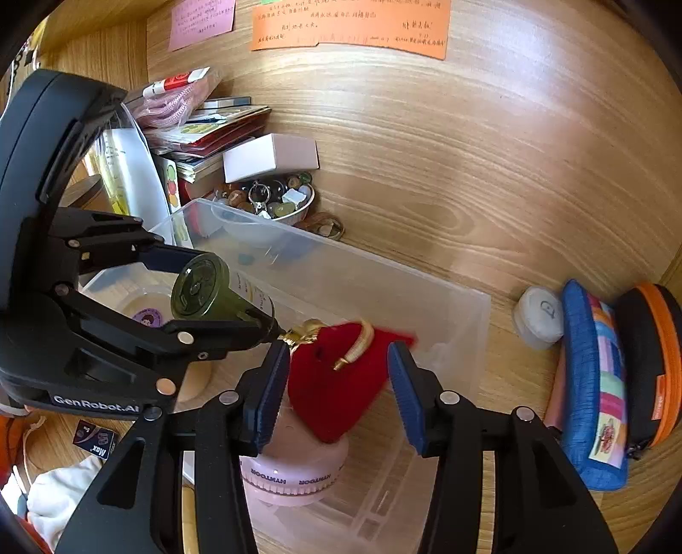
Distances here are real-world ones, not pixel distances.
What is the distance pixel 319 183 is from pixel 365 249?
0.09m

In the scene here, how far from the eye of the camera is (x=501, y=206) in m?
0.20

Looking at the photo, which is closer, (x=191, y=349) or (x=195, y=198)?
(x=191, y=349)

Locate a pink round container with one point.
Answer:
(294, 473)

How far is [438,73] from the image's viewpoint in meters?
0.15

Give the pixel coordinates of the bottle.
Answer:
(200,289)

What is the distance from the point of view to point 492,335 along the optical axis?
21.7 centimetres

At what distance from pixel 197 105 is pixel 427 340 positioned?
12.45 inches

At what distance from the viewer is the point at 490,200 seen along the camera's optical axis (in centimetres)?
20.5

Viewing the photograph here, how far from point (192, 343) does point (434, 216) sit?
236 millimetres

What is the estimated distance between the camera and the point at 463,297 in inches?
5.91

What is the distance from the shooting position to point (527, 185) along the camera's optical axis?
177 mm

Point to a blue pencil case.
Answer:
[596, 383]

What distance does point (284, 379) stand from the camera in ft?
0.31

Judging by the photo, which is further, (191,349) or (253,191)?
(253,191)

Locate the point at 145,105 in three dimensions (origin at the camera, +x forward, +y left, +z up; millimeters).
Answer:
(191, 226, 211)

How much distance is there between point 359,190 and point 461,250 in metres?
0.13

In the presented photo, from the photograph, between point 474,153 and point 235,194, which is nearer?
point 474,153

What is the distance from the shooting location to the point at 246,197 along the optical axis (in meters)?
0.24

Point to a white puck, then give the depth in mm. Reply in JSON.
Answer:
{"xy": [539, 317], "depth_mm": 199}

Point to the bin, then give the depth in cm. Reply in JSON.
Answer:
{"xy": [362, 255], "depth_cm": 16.9}

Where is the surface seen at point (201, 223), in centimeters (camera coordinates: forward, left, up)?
(23.4, 13.7, 6.1)

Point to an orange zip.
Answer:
(668, 362)
